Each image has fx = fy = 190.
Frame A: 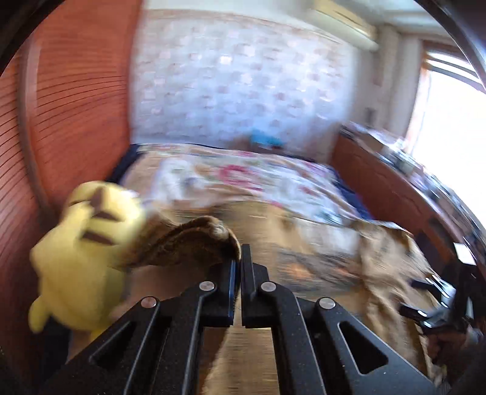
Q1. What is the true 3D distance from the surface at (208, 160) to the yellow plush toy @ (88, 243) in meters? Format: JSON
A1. {"answer_m": 0.87}

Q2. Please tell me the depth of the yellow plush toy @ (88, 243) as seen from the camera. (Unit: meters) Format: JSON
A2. {"answer_m": 0.29}

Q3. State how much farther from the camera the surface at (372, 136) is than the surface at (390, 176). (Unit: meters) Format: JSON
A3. {"answer_m": 0.23}

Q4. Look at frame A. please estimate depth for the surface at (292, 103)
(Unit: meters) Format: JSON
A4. {"answer_m": 1.65}

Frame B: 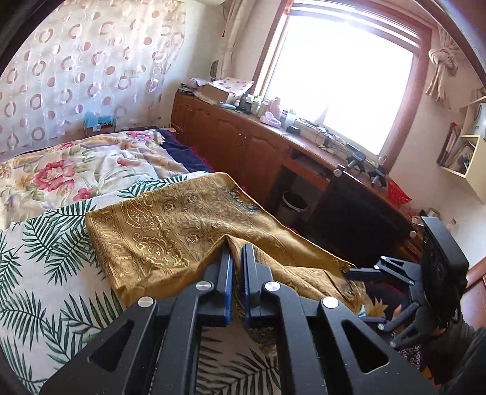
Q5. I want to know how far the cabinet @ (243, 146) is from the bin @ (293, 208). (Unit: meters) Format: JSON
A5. {"answer_m": 0.61}

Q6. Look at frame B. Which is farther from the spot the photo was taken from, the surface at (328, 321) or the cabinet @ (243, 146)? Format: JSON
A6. {"answer": "cabinet @ (243, 146)"}

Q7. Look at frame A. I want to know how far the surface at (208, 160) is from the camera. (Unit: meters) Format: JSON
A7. {"answer_m": 1.08}

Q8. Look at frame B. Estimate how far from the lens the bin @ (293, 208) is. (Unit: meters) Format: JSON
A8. {"answer_m": 1.37}

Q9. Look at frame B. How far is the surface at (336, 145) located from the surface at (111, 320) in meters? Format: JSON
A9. {"answer_m": 1.53}

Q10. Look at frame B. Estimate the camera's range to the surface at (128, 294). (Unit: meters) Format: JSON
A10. {"answer_m": 0.15}

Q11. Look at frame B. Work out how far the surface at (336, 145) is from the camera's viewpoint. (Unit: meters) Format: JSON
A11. {"answer_m": 1.25}

